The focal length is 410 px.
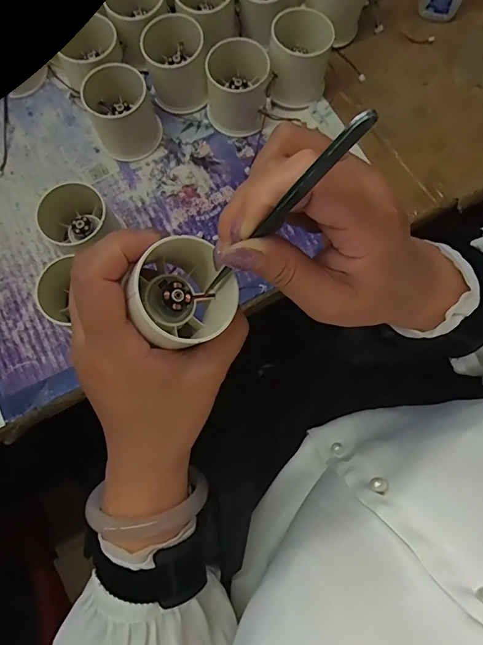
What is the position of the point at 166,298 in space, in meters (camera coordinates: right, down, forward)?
(-0.038, -0.012, 0.205)

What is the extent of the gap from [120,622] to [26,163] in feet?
1.169

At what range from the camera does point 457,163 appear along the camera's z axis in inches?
13.89

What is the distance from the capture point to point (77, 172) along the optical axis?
1.175ft

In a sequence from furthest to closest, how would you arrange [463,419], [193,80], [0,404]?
[193,80] → [0,404] → [463,419]

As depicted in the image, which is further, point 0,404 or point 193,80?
point 193,80

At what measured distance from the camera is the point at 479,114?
367mm

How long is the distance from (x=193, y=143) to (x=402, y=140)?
0.182m

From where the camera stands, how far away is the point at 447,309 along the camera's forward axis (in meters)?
0.225

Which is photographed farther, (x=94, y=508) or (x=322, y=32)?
(x=322, y=32)

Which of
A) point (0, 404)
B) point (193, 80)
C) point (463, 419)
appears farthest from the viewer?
point (193, 80)

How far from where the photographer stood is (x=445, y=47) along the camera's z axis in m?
0.382

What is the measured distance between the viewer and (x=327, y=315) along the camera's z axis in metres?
0.195

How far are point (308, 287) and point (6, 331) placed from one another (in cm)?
26.2

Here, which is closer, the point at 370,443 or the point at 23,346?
the point at 370,443

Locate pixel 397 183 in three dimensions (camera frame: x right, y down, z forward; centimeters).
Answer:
(13.3, -11.8, 35.1)

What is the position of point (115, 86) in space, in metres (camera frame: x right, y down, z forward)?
(-0.107, -0.199, 0.348)

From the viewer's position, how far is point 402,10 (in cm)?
38.5

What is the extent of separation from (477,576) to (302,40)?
1.290 ft

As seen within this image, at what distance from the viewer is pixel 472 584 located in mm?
170

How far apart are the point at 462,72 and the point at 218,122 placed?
0.229 metres

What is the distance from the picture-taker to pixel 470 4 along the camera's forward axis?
39.6 centimetres

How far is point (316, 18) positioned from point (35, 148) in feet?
0.864
